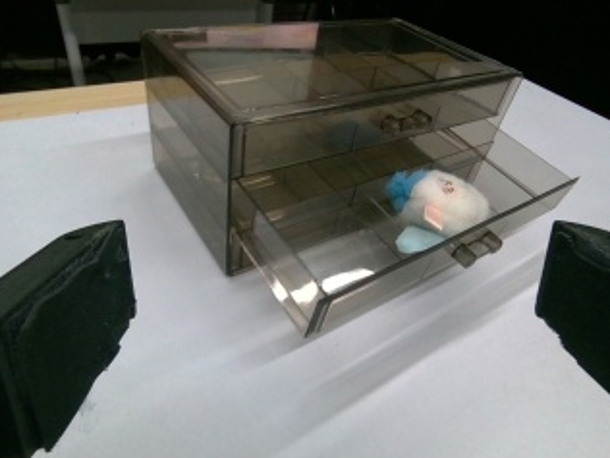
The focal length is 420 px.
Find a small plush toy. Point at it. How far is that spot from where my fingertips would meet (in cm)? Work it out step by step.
Where the fingertips would meet: pixel (344, 239), depth ≈ 11.2 cm
Small plush toy: pixel (439, 203), depth ≈ 22.7 cm
Ahead = object depth − fingertip depth = 22.7 − 11.2 = 11.5 cm
Right of the fingertips ≈ 6.2 cm
Down from the fingertips ≈ -1.7 cm
Distance = √(ahead² + right² + down²) = √(11.5² + 6.2² + (-1.7)²) = 13.2 cm
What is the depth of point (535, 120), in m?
0.51
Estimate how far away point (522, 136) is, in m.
0.47
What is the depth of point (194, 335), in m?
0.22
